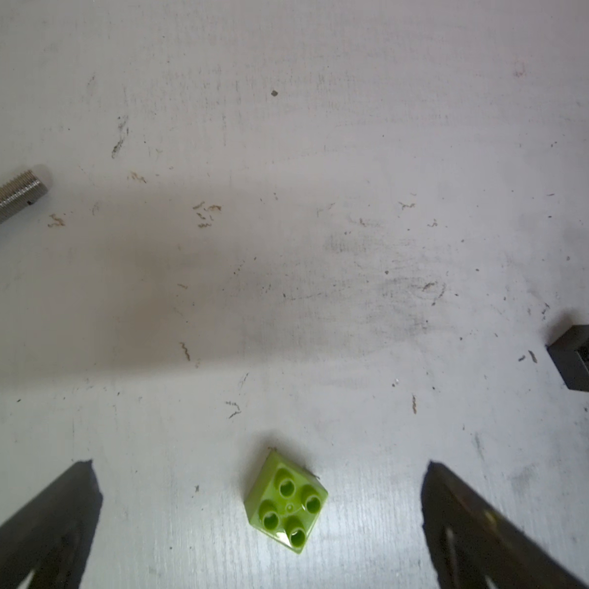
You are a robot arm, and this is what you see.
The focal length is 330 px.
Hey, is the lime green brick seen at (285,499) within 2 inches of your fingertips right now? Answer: No
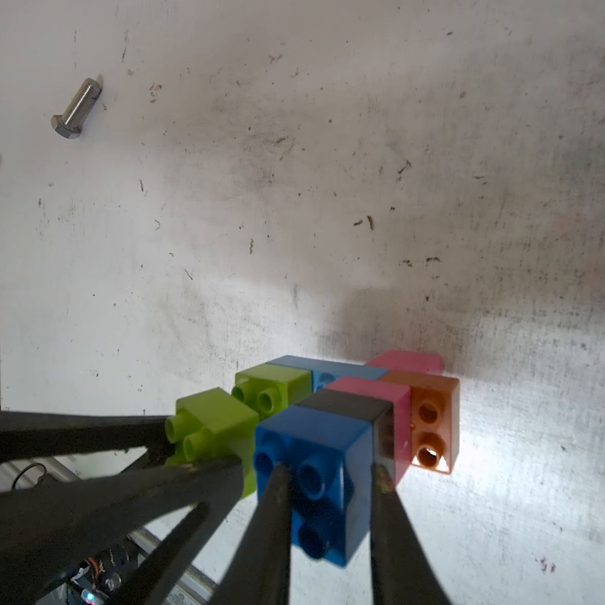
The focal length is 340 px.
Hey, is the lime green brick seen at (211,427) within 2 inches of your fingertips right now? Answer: No
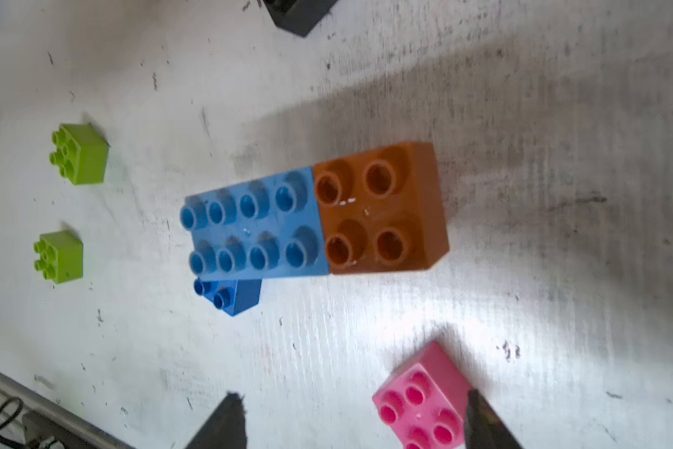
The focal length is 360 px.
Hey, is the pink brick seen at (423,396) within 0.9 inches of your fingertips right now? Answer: No
